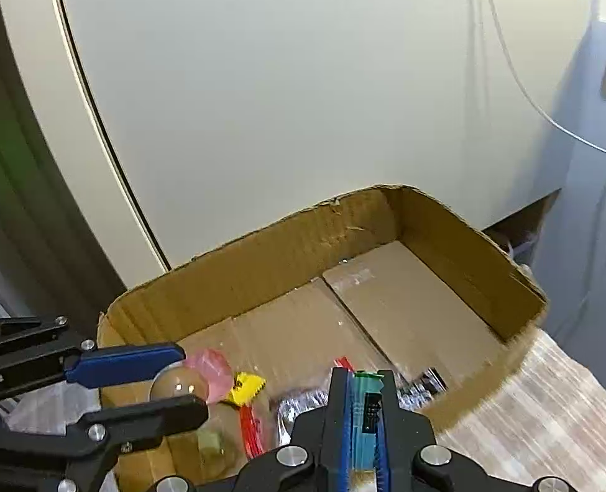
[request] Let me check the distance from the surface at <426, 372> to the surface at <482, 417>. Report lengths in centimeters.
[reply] Around 4.7 cm
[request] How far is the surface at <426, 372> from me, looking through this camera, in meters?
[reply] Around 0.222 m
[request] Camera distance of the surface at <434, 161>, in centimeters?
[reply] Around 40.2 cm
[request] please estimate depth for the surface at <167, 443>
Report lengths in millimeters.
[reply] Around 219 mm
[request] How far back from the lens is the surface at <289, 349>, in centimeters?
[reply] Around 26.6 cm
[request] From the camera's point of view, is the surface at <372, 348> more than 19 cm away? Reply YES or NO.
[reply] YES
